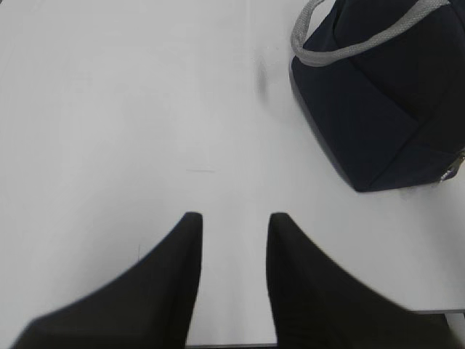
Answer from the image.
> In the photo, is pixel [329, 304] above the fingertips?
No.
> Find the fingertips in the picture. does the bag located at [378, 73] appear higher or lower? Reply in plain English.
In the picture, the bag located at [378, 73] appears higher than the fingertips.
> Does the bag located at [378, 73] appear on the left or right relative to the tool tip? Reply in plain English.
In the photo, the bag located at [378, 73] is found to the right of the gripper.
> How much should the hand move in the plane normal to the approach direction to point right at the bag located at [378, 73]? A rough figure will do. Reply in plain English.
To center the bag located at [378, 73] on the tool axis, the gripper moves 14 cm to the right and 3 cm up.
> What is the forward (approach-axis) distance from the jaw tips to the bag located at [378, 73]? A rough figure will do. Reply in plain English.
Projected onto the approach axis, the distance from the fingertips to the bag located at [378, 73] comes to 27 cm.
